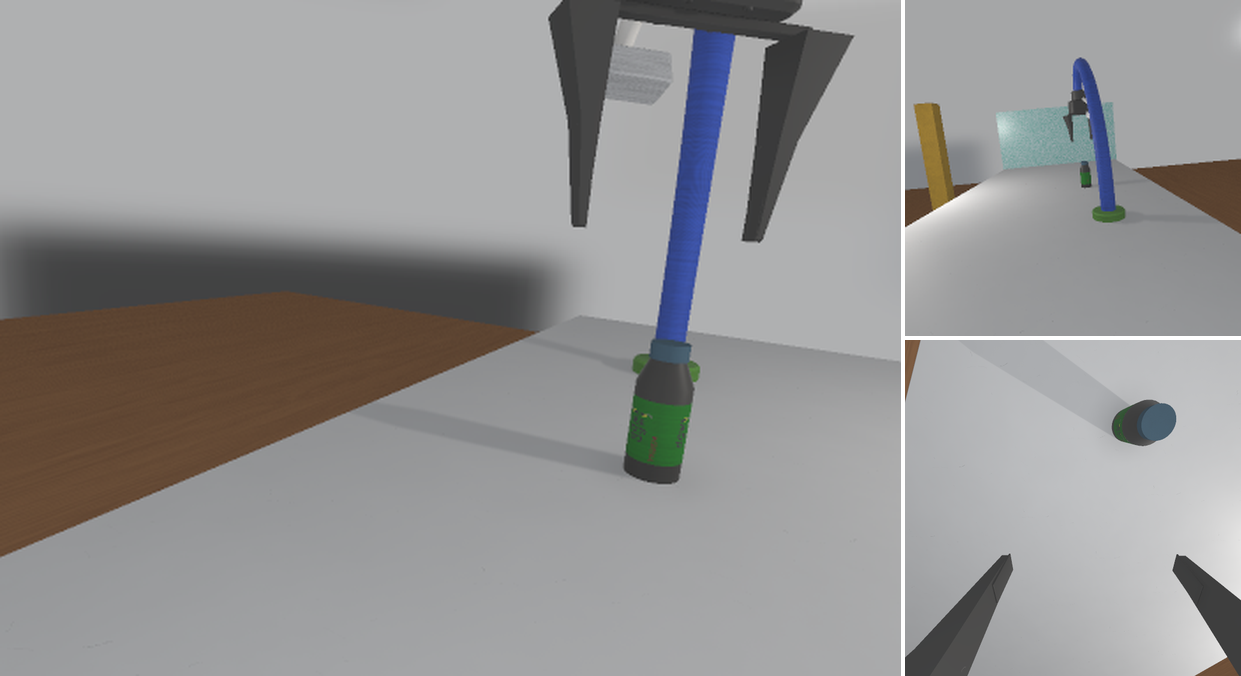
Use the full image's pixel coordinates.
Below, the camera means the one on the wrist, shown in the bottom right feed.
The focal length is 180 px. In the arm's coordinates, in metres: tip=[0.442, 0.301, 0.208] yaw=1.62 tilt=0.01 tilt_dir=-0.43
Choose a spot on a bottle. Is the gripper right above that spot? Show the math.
Bottle: pixel (1144, 423)
Going straight down, the gripper lands at: (1083, 483)
Error right in the image ≈ 0.049 m
Error up in the image ≈ 0.085 m
Image right, in the arm's axes = (cos(yaw), sin(yaw)) = (cos(1.62), sin(1.62)) = (-0.049, 0.999)
Image up, in the arm's axes = (-sin(yaw), cos(yaw)) = (-0.999, -0.049)
Move = error right × image right + error up × image up = 0.049 × (-0.049, 0.999) + 0.085 × (-0.999, -0.049) = (-0.087, 0.045) m
Target = tip + move = (0.442, 0.301) + (-0.087, 0.045) = (0.355, 0.346) m
Length of the move = √((-0.087)² + 0.045²) = 0.098 m
Lined up (within 0.02 m)? 0.098 ≥ 0.02, so no
